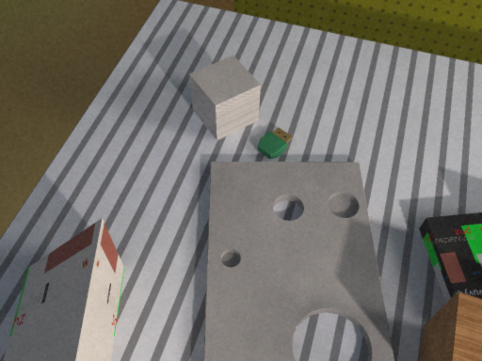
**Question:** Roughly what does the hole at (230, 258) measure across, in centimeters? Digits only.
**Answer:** 1.3

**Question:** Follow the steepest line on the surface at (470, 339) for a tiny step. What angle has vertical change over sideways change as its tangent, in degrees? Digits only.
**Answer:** 0

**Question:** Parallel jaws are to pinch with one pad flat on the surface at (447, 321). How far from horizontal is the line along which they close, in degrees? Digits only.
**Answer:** 0

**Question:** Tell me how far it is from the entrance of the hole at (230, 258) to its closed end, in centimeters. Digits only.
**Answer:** 0.5

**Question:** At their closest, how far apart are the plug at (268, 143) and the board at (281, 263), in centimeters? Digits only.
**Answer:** 0.7

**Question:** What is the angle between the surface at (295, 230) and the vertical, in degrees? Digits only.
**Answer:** 90

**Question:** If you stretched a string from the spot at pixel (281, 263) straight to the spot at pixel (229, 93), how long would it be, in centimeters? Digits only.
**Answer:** 13.0

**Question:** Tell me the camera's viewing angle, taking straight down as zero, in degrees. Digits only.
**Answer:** 34

